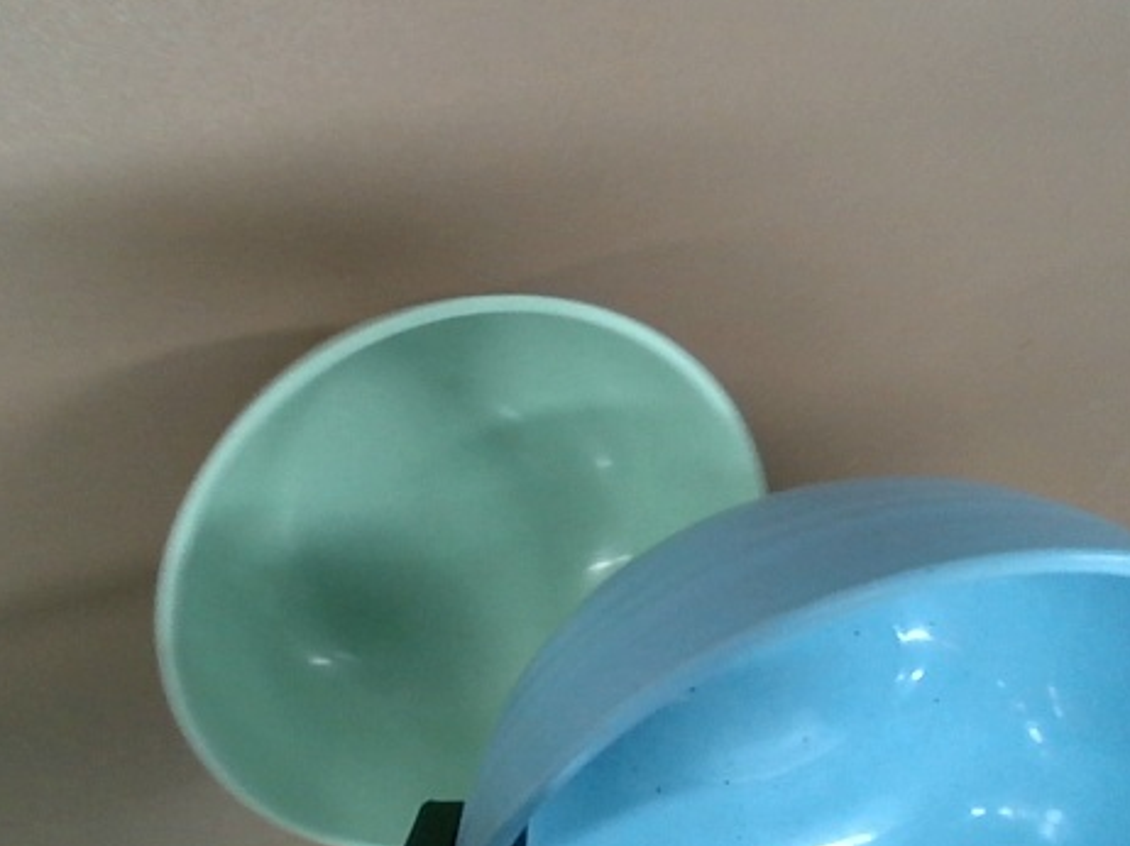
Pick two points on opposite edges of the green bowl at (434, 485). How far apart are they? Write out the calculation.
True size ≈ 13.5 cm
Opposite edges: (203, 756), (632, 320)
Apparent size = √((632 - 203)² + (756 - 320)²) = 612 px
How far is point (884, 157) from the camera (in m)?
0.260
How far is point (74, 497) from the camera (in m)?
0.223
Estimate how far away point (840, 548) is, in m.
0.114
